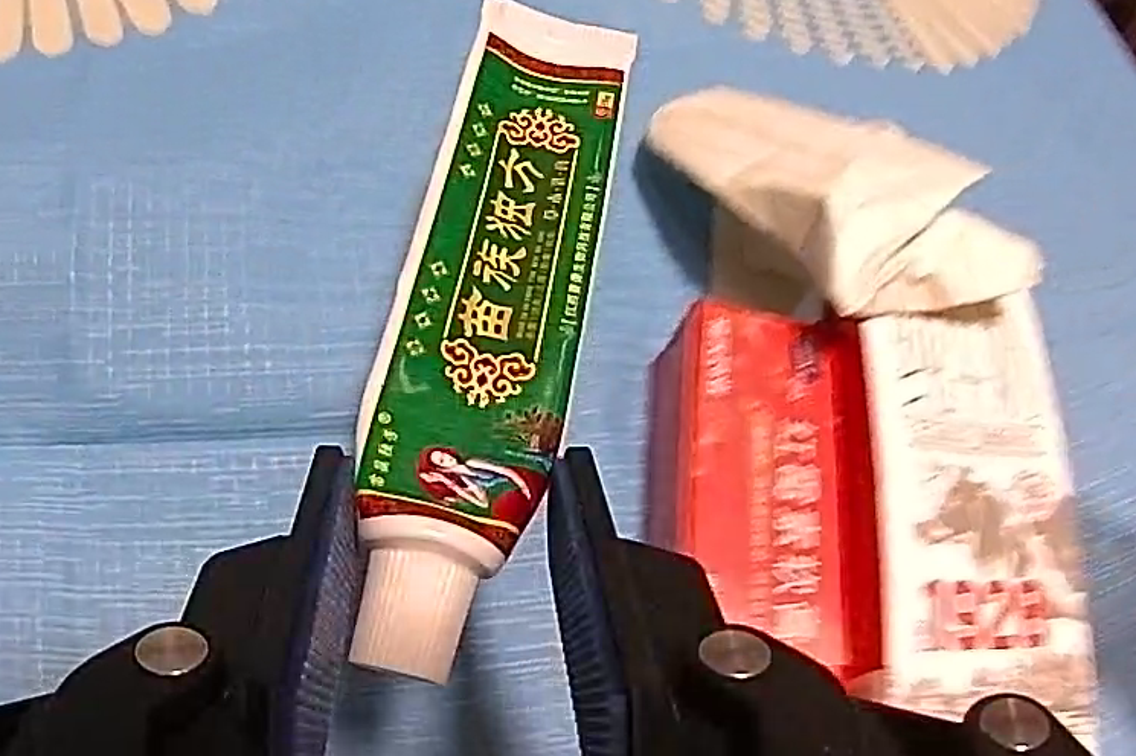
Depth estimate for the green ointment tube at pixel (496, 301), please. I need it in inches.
approximately 5.3 inches

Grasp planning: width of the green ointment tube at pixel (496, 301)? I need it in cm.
approximately 2.6 centimeters

